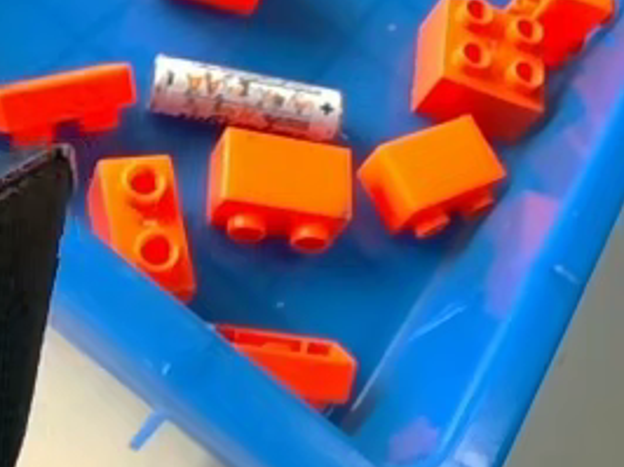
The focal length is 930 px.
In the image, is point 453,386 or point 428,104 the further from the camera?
point 428,104

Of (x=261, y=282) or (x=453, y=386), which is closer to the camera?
(x=453, y=386)

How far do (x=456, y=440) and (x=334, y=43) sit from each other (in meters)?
0.131

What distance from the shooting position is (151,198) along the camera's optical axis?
186 mm

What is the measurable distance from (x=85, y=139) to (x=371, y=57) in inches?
3.31

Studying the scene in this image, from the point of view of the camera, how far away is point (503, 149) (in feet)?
0.806

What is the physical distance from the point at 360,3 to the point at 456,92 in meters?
0.042

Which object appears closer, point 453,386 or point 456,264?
point 453,386

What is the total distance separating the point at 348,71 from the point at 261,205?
0.062 metres

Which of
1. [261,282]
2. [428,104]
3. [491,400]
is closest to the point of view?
[491,400]

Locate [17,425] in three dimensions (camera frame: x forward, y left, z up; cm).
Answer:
(8.5, 2.6, -1.7)

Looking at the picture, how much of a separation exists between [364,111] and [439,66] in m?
0.023

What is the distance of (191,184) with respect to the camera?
21.2 cm

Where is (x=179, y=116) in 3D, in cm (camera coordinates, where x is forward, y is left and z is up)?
(21.8, 3.1, 2.8)

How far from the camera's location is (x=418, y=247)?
0.226 m

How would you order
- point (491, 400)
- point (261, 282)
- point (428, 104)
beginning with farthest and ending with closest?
point (428, 104) > point (261, 282) > point (491, 400)

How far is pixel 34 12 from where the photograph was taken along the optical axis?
21.9 cm

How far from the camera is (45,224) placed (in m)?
0.093

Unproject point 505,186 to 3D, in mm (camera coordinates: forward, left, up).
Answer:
(230, -48, 12)

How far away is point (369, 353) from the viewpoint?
0.690 feet

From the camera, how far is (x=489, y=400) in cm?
15.2

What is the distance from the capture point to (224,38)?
0.235 m

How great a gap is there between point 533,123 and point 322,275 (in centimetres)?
7.6
